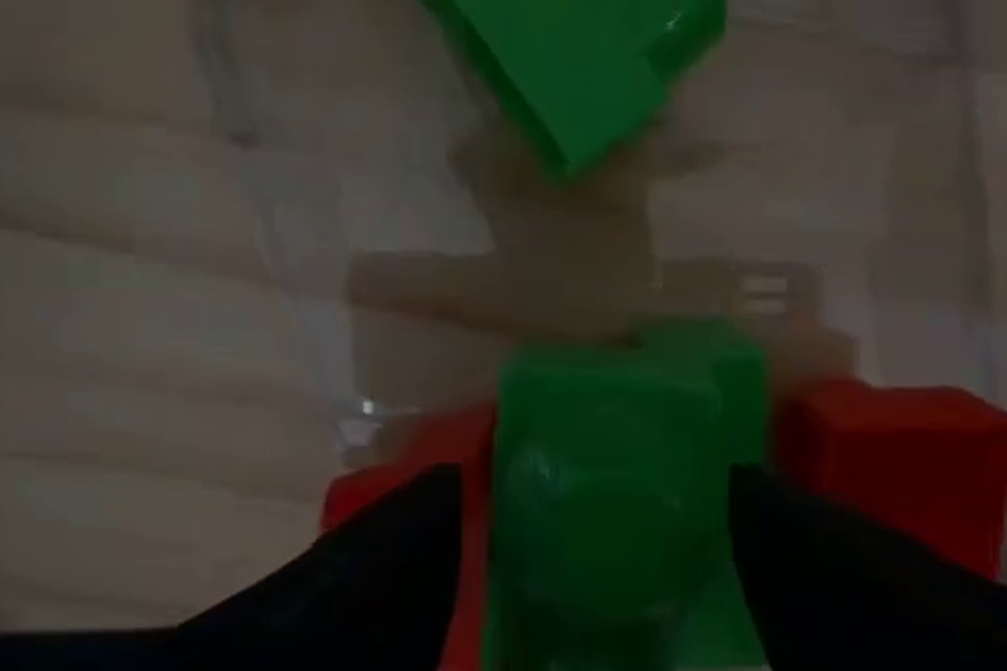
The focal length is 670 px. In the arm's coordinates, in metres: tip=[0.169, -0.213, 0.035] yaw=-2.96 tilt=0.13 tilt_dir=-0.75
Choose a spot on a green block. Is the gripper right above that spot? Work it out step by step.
Green block: at (624, 475)
Where the gripper would land: (601, 488)
Gap right in the picture ≈ 0.003 m
Gap up in the picture ≈ 0.005 m
Picture right, in the arm's axes = (cos(yaw), sin(yaw)) = (cos(-2.96), sin(-2.96)) = (-0.984, -0.181)
Picture up, in the arm's axes = (-sin(yaw), cos(yaw)) = (0.181, -0.984)
Move = gap right · picture right + gap up · picture up = 0.003 · (-0.984, -0.181) + 0.005 · (0.181, -0.984) = (-0.002, -0.005) m
Goal = tip + move = (0.169, -0.213) + (-0.002, -0.005) = (0.167, -0.218) m
Length of the move = √((-0.002)² + (-0.005)²) = 0.005 m
Lined up (within 0.02 m)? 0.005 < 0.02, so yes
